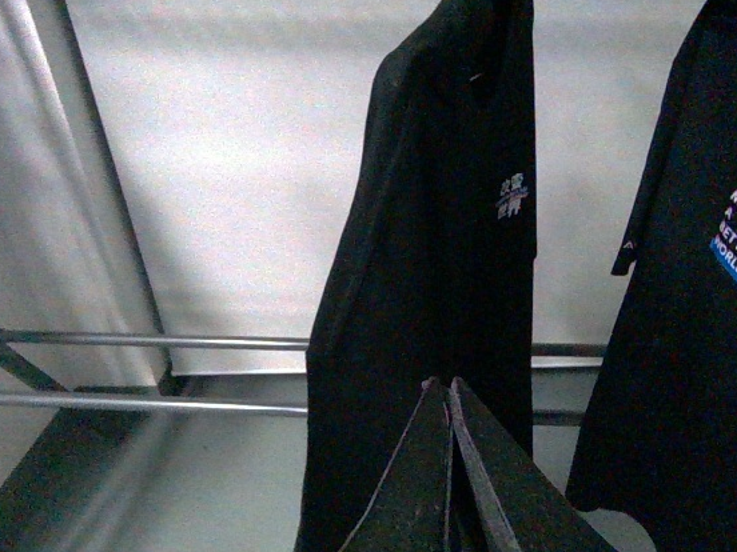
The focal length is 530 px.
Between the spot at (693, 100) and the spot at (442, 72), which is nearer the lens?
the spot at (442, 72)
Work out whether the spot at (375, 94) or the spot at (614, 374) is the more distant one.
the spot at (614, 374)
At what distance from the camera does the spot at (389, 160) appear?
8.9 inches
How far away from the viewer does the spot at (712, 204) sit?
21.2 inches
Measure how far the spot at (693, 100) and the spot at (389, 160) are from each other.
18.9 inches
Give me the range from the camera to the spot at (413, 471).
2.9 inches
